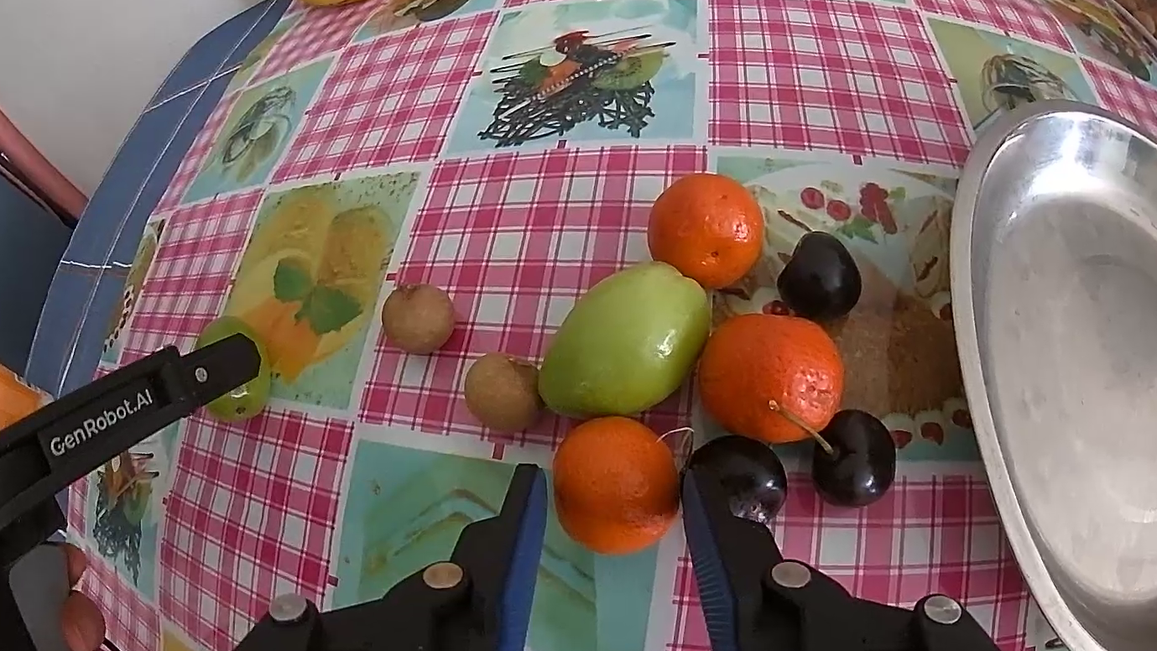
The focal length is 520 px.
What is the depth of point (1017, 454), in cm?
13.0
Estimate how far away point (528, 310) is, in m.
0.18
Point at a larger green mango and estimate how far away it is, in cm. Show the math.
Pixel: (625, 340)
Edge pixels: (581, 418), (676, 269)
Apparent size = √((676 − 581)² + (418 − 269)²) = 177 px
Physical size ≈ 4.9 cm
Distance from the camera = focal length × physical size / apparent size = 520 × 4.9 / 177 = 14.4 cm
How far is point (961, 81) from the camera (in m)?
0.19
